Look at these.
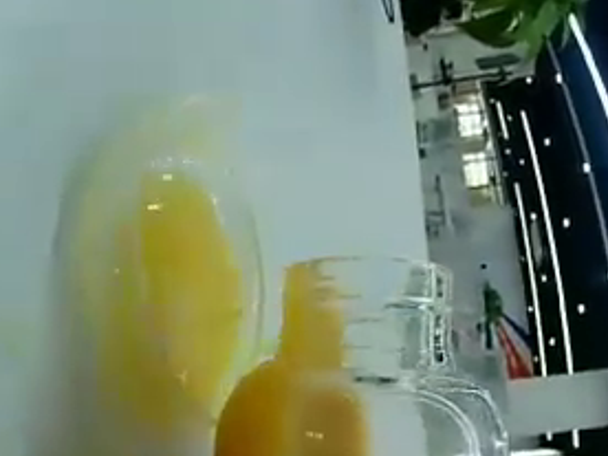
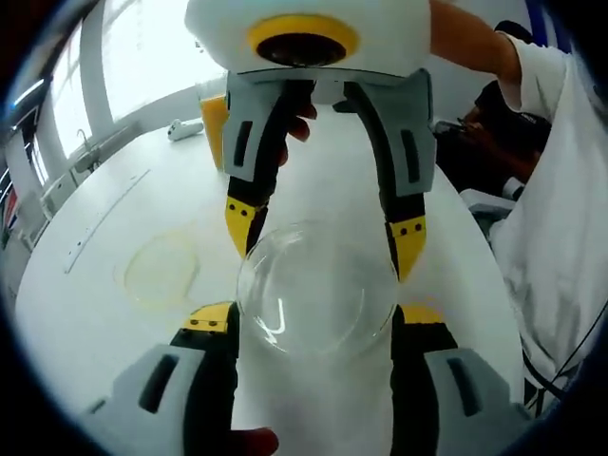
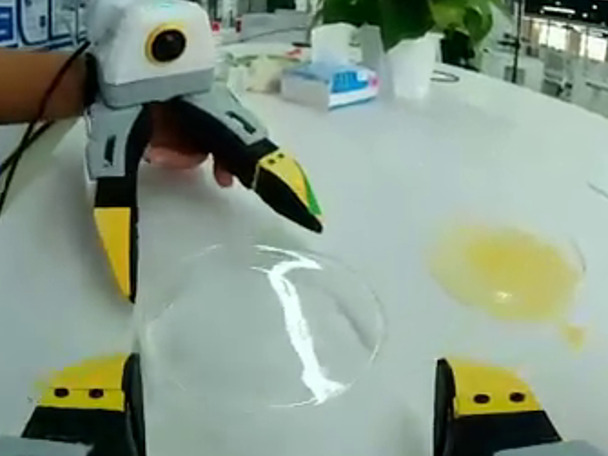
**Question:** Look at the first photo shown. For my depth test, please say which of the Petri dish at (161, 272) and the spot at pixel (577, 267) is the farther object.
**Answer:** the spot at pixel (577, 267)

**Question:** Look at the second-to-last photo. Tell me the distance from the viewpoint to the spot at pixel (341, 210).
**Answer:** 0.21 meters

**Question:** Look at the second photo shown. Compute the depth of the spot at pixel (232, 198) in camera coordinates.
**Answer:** 0.13 meters

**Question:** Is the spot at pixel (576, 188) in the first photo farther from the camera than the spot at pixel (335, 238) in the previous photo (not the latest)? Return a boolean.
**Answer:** true

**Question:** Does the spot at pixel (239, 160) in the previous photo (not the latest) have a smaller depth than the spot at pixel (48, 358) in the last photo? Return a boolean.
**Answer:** true

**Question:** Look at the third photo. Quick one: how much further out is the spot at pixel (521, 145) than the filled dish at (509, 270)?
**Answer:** 0.23 meters

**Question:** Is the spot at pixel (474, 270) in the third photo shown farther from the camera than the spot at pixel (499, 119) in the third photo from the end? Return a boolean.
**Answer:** false

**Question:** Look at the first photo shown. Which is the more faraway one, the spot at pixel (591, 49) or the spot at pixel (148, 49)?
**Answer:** the spot at pixel (591, 49)

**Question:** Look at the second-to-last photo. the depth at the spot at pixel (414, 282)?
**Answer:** 0.14 meters

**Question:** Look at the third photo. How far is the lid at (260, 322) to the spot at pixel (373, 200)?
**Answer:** 0.15 meters

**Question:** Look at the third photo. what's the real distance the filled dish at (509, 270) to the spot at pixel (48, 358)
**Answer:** 0.26 meters

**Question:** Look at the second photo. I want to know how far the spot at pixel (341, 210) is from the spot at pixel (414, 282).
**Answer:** 0.11 meters

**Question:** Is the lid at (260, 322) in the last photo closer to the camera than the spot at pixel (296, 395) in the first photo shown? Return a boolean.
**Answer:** false

